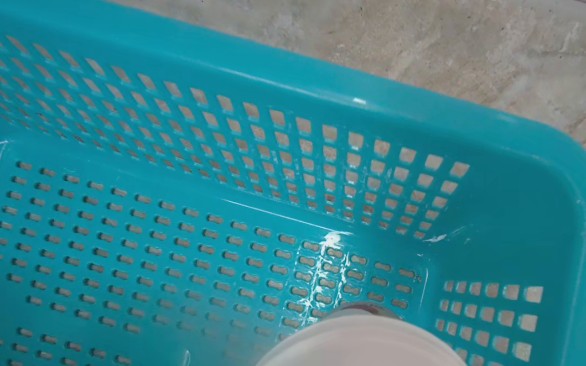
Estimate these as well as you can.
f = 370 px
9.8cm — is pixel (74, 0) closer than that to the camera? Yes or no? No.
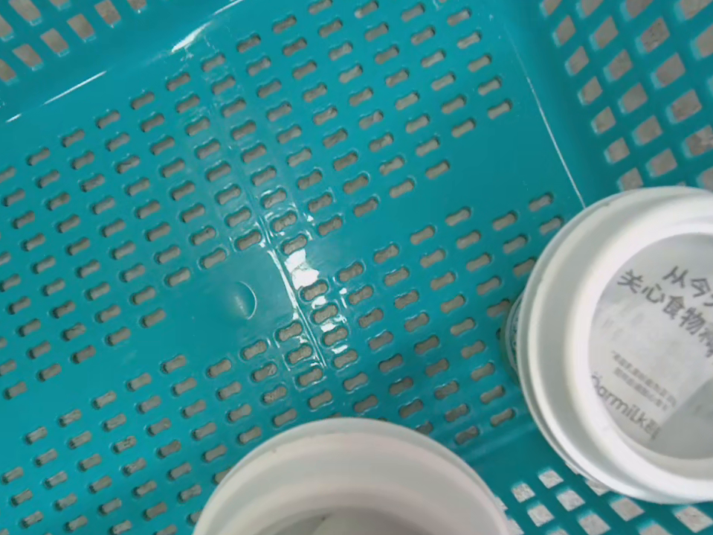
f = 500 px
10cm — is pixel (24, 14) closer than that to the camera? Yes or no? No.
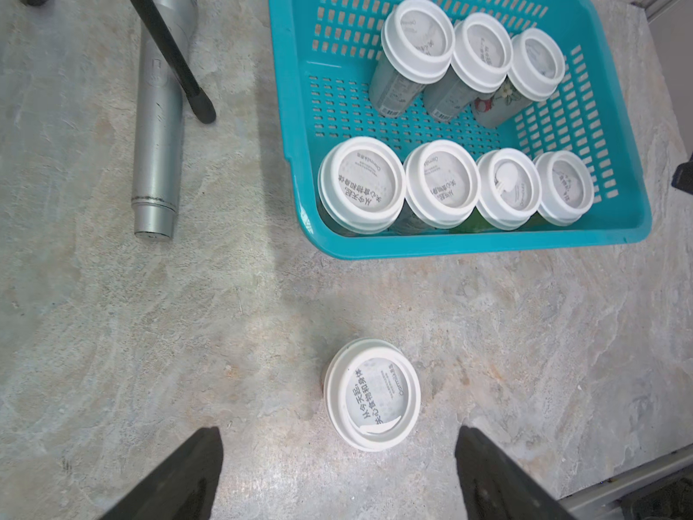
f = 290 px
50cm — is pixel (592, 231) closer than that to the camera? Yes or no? Yes.
